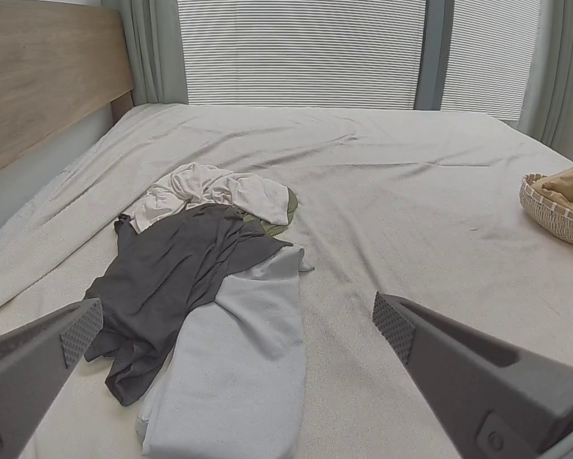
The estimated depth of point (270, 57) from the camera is 129.0 cm.
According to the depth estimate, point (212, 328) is 36.1 cm from the camera.
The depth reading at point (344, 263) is 52.0 cm.
